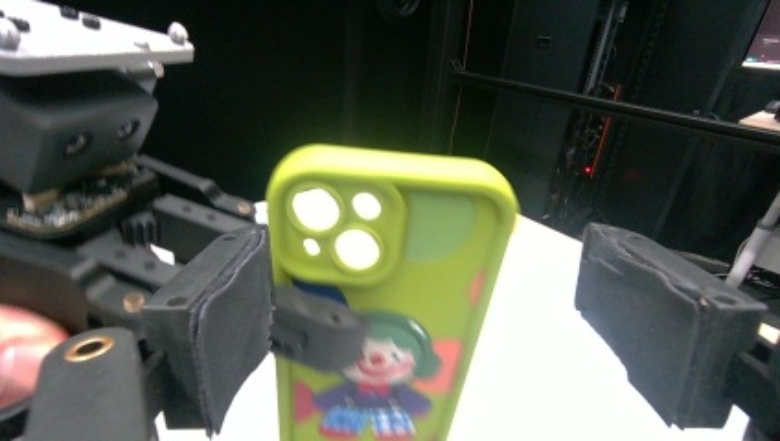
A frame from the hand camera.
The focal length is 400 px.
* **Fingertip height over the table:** 17.9 cm
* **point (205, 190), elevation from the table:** 16.4 cm
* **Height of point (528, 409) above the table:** 0.0 cm
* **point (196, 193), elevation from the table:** 16.3 cm
